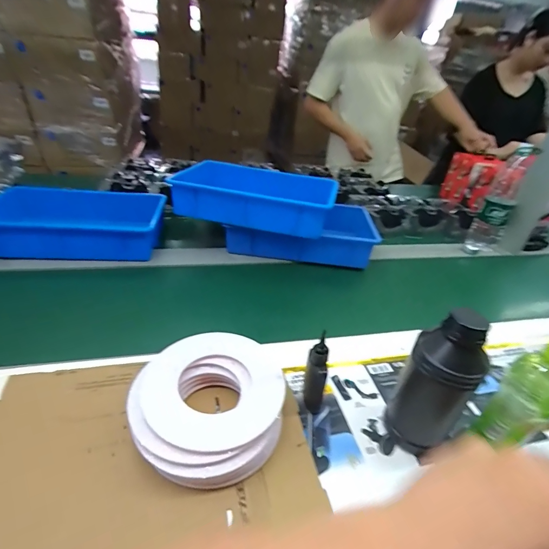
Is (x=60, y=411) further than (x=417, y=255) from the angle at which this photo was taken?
No

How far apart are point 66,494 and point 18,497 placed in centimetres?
5.3

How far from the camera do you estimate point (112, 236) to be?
76.1cm

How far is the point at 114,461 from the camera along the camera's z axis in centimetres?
42.5

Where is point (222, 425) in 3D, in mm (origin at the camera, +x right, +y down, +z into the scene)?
(-66, 192, 420)

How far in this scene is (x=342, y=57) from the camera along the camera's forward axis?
141.6cm

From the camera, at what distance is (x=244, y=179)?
0.983 metres

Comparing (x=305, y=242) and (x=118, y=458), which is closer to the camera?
(x=118, y=458)

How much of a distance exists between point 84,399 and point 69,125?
2.041 meters

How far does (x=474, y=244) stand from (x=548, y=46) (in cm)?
99.2

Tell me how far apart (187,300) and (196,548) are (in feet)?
2.424

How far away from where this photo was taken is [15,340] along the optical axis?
0.806 metres

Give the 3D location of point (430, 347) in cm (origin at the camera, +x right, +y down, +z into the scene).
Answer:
(19.7, 9.2, 41.8)

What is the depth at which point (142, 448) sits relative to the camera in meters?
0.389

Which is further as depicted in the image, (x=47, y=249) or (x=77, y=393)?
(x=47, y=249)

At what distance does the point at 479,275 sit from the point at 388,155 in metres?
0.844

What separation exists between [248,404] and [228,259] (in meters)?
0.499

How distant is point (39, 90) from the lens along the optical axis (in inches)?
71.73

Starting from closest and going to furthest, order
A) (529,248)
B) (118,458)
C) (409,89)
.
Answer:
(118,458) < (529,248) < (409,89)

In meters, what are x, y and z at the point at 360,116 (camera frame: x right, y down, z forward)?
(0.415, -0.762, 1.587)

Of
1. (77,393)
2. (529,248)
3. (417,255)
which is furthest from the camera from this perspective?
(529,248)

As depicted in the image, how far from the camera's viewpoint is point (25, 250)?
753mm

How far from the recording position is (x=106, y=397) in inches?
19.38
